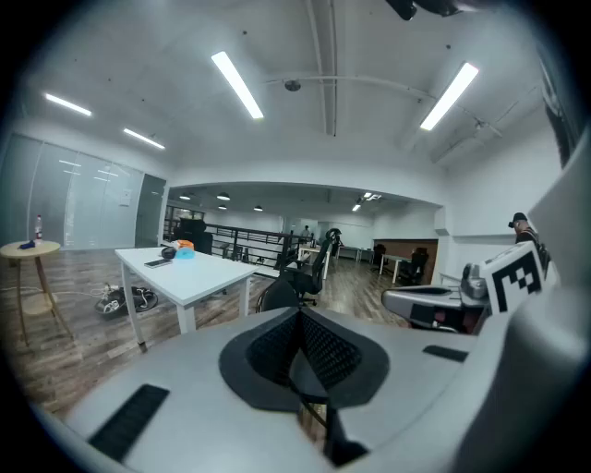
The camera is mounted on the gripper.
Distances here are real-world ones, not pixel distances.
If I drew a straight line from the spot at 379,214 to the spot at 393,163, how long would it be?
They're about 12.3 feet apart.

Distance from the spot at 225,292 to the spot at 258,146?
Straight line: 11.5 feet.

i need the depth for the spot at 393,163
Roughly 8.4 feet from the viewpoint.

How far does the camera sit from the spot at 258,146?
10.6 feet or so.

